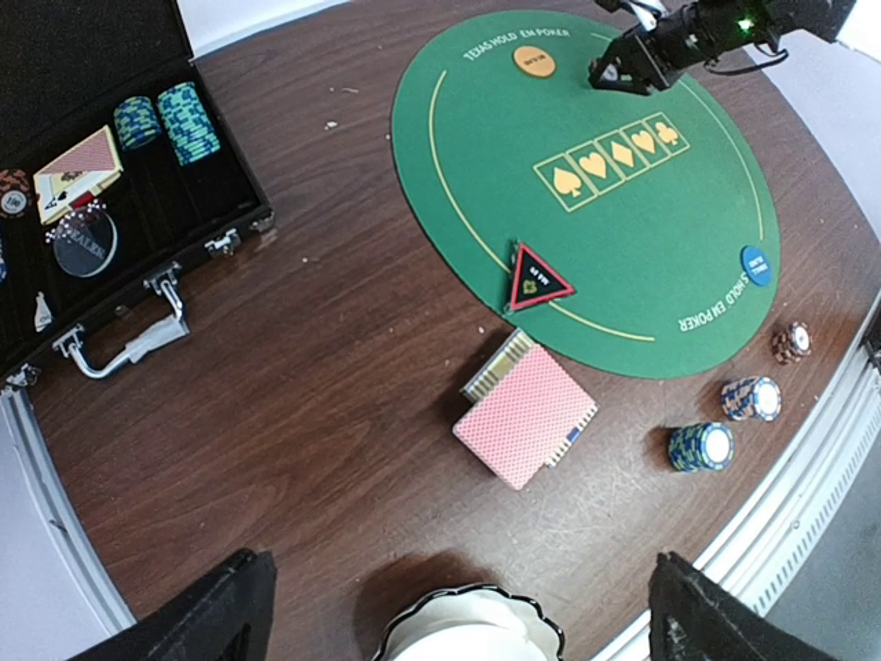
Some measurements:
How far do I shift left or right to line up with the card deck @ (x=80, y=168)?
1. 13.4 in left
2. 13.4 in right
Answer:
1. 13.4 in left
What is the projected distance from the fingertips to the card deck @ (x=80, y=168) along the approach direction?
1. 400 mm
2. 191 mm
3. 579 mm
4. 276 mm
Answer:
4. 276 mm
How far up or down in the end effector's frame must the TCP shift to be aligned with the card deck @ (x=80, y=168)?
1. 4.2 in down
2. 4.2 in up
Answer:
2. 4.2 in up
